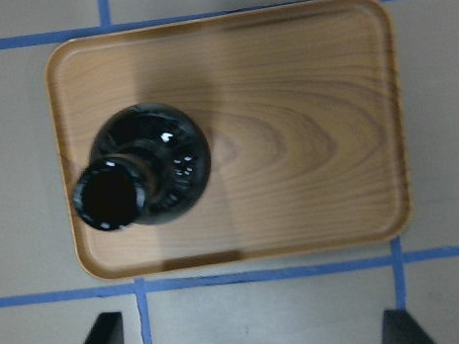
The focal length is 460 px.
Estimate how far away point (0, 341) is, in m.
0.44
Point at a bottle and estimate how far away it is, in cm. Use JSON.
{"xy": [146, 173], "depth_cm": 24.9}
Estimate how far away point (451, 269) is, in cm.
43.0
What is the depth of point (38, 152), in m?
0.42
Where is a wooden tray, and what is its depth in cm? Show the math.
Location: (289, 87)
Endpoints: (213, 17), (249, 257)
Span in pixels = sqrt((249 - 213)^2 + (257 - 17)^2) = 243 px
Real span ≈ 22.2 cm
Distance from the camera = focal length * real span / span in pixels = 460 * 22.2 / 243 = 42.0 cm
